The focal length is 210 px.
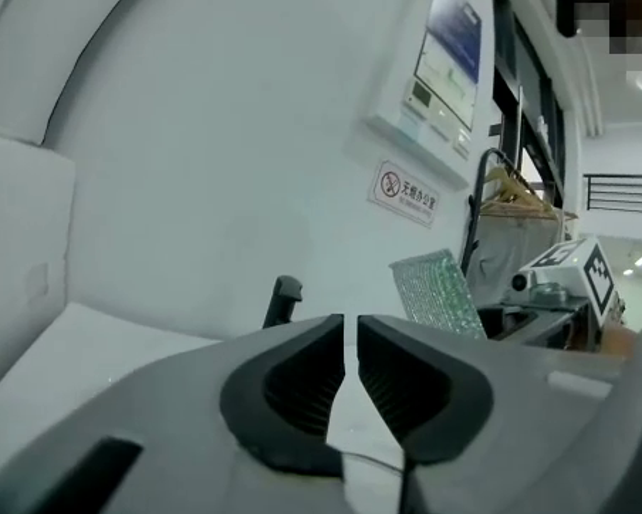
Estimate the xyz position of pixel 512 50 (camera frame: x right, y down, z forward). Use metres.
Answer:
(2.029, -2.132, 1.060)

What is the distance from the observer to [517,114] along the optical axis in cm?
110.9

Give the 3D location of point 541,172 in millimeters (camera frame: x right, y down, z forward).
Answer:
(2865, -962, 1782)

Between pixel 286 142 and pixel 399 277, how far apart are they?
34.5 centimetres

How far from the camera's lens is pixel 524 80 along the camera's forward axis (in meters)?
1.42

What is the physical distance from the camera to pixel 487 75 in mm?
511

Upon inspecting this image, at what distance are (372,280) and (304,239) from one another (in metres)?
0.22

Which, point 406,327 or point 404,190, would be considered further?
point 404,190

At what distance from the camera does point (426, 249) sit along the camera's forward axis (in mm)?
610

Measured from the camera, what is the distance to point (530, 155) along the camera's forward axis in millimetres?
1587

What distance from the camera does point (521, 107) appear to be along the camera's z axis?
1.10m

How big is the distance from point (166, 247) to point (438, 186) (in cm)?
70.3

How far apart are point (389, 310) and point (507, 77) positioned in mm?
2069

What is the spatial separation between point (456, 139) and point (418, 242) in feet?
1.12

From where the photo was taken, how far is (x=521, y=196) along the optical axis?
555 mm

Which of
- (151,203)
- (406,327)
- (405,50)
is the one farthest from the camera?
(405,50)

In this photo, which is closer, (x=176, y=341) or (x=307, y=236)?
(x=176, y=341)

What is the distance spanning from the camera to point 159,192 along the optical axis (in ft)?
1.07

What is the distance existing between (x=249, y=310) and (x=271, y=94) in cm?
43.3

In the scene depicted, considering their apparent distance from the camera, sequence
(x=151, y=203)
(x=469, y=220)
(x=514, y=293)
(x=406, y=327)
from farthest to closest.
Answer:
(x=469, y=220) → (x=151, y=203) → (x=514, y=293) → (x=406, y=327)

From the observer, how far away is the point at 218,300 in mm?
410

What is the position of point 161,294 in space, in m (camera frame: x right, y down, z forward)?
(-0.295, 0.080, 0.366)

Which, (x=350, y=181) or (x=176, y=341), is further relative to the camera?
(x=350, y=181)
